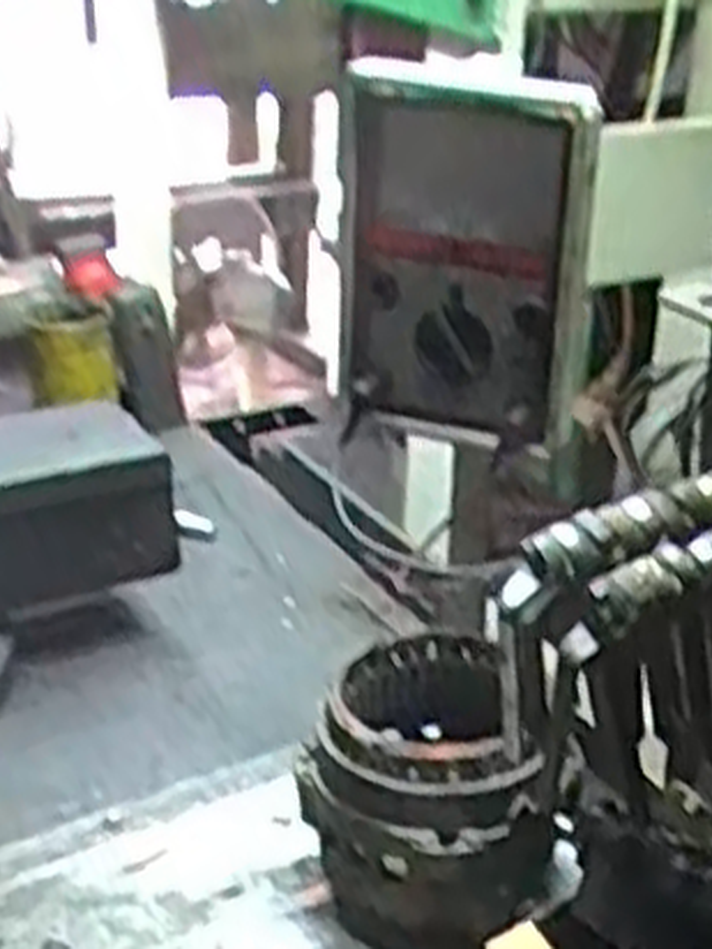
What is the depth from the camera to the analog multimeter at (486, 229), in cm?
69.9
